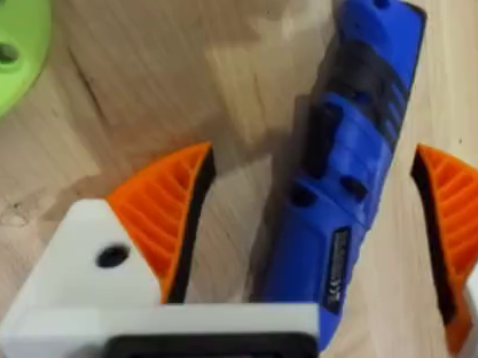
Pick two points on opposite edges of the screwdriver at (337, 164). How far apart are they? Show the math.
Physical size ≈ 4.4 cm
Opposite edges: (301, 153), (384, 179)
Apparent size = √((384 - 301)² + (179 - 153)²) = 87 px
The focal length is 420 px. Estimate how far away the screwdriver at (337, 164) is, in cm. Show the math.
Depth = focal length · physical size / apparent size = 420 · 4.4 / 87 = 21.2 cm
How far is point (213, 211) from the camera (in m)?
0.211
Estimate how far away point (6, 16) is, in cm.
12.7
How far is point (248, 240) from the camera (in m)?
0.227
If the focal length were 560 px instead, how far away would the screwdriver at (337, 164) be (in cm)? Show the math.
Depth = focal length · physical size / apparent size = 560 · 4.4 / 87 = 28.3 cm
